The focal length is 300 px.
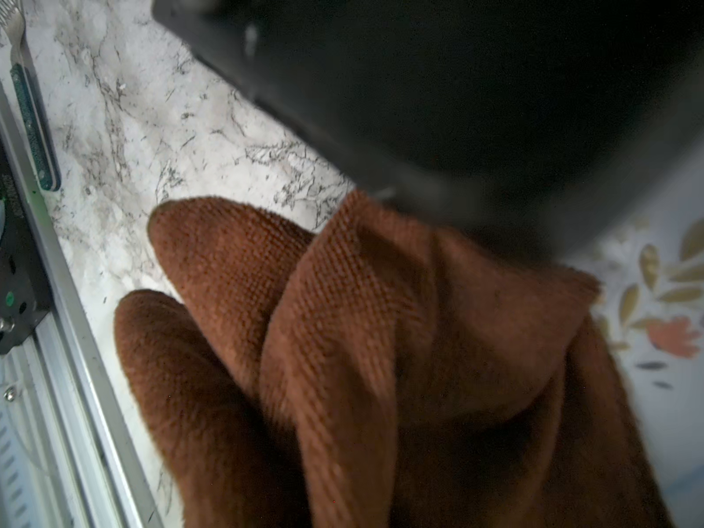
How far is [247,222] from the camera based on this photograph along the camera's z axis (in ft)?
0.22

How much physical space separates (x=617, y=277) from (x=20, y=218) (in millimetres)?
363

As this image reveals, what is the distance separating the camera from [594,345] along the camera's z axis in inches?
4.07

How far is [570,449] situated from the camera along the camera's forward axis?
0.331 ft

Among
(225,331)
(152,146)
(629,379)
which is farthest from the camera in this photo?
(152,146)

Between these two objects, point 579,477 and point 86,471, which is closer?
point 579,477

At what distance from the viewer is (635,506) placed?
0.10 metres

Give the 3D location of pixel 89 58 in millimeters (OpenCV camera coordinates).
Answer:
(-198, -145, 195)

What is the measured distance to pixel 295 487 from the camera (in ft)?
0.20

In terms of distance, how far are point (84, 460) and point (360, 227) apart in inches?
9.71

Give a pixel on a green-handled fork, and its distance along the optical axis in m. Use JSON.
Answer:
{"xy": [34, 114], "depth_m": 0.207}

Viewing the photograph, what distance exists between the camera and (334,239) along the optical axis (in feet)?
0.21

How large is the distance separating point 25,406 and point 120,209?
0.17 metres

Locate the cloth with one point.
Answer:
(360, 342)

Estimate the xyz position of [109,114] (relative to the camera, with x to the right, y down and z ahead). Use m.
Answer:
(-0.170, -0.098, 0.185)

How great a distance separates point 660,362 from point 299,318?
0.11 meters

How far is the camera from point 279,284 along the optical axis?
0.07m

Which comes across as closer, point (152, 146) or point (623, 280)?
point (623, 280)

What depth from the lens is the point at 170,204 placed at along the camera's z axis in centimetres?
7.2
